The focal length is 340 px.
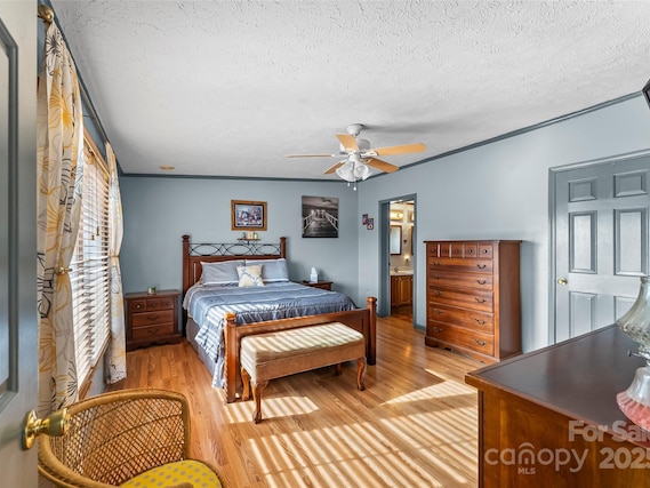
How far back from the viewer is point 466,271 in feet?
12.5

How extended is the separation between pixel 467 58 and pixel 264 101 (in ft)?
4.92

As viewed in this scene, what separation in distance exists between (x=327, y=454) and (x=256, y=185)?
4.36 meters

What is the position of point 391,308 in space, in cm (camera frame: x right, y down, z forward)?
(119, 116, 608)

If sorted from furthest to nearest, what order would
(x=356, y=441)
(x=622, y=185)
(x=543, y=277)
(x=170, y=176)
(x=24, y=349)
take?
1. (x=170, y=176)
2. (x=543, y=277)
3. (x=622, y=185)
4. (x=356, y=441)
5. (x=24, y=349)

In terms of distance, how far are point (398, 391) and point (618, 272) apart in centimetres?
214

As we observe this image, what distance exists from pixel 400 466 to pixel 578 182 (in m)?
2.93

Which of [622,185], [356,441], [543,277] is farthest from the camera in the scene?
[543,277]

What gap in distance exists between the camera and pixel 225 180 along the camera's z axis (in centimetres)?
544

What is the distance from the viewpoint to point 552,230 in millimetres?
3353

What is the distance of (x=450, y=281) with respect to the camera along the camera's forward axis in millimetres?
3999

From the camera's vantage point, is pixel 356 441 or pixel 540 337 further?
pixel 540 337

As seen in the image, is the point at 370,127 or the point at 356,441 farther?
the point at 370,127

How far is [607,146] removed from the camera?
116 inches

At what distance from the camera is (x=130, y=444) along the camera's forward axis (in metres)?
1.42

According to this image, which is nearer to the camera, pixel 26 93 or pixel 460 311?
pixel 26 93

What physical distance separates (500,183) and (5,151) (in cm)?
418

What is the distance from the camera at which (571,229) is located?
3.21 meters

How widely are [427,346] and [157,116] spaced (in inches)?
154

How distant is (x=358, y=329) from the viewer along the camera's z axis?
142 inches

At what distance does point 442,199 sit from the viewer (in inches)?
182

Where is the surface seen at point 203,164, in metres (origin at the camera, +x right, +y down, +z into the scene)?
(-1.69, -1.11, 4.64)

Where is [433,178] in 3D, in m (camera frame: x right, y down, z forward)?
(1.53, -0.92, 4.74)
